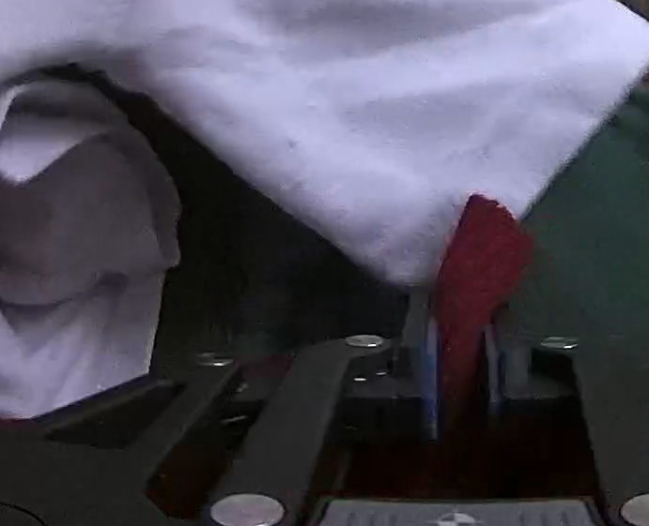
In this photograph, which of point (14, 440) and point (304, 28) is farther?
point (304, 28)

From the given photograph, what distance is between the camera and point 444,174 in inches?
6.69

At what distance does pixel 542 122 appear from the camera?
17.3cm

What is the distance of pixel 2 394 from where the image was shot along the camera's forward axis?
0.189 meters

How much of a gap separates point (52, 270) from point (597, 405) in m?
0.159

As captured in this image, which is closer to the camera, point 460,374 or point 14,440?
point 14,440

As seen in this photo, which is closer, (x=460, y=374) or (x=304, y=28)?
(x=460, y=374)

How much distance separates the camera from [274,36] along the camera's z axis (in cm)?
16.0

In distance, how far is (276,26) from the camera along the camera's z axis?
16.0cm

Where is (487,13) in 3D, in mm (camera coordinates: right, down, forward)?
(44, -68, 176)

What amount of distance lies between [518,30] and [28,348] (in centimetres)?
17.1

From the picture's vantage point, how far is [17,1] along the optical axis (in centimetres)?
14.4

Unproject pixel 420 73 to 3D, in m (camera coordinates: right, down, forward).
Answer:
(0.024, -0.048, 0.170)

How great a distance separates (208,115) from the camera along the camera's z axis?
0.154 m

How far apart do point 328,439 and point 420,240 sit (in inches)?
3.88

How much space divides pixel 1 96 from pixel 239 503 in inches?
4.80

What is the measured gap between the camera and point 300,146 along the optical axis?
0.161 m

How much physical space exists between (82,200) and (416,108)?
9.6 cm

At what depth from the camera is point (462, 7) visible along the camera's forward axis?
0.173 m

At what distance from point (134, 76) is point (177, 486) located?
108 mm

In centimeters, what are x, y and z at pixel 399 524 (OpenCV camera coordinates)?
(0.6, 2.4, 6.0)

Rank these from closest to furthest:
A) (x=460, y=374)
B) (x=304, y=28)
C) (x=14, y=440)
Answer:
(x=14, y=440) → (x=460, y=374) → (x=304, y=28)

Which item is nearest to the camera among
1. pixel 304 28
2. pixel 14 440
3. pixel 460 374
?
pixel 14 440
